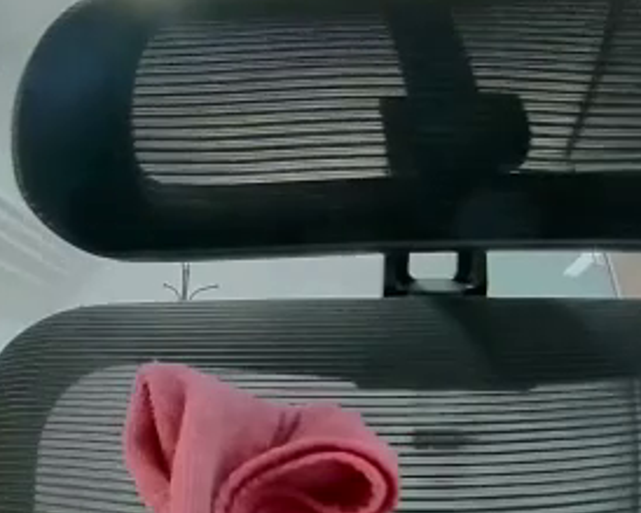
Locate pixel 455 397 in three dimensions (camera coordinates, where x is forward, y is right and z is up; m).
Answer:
(0.146, 0.061, -0.057)

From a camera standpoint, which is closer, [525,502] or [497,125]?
[525,502]

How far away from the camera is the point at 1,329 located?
167.5 centimetres

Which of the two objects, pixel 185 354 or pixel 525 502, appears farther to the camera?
pixel 185 354

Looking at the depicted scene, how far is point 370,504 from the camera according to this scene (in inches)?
3.20

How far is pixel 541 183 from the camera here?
0.482 feet

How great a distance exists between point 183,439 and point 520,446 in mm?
132

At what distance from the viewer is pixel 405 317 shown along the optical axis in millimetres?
178

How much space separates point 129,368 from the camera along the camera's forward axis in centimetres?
16.4

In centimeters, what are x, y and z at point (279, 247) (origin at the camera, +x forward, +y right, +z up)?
(14.8, -1.6, 0.4)

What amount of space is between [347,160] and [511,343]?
11.0cm

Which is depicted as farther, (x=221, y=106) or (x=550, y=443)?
(x=221, y=106)

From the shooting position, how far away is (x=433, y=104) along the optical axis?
0.166 m

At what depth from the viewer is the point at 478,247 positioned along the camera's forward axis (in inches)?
5.72

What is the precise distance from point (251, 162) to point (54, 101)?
0.286 ft

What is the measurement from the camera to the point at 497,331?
6.56 inches

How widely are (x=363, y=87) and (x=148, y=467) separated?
176mm

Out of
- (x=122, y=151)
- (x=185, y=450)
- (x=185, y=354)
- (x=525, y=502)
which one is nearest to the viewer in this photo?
(x=185, y=450)

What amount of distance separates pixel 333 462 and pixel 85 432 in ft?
0.468

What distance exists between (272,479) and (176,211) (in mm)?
115

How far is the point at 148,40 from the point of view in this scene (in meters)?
0.148

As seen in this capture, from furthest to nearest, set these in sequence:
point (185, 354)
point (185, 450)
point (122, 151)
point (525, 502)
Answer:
point (185, 354) > point (122, 151) > point (525, 502) > point (185, 450)

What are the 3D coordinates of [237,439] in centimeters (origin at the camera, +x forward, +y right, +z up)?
(8.0, -2.0, -4.6)
